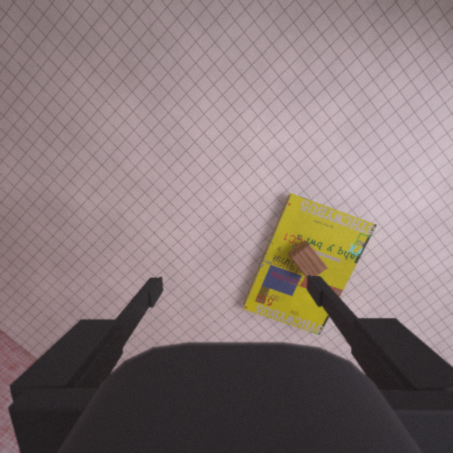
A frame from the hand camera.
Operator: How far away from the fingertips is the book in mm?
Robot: 207mm
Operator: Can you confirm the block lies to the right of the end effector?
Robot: Yes
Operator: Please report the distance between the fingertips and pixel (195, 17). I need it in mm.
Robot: 320mm
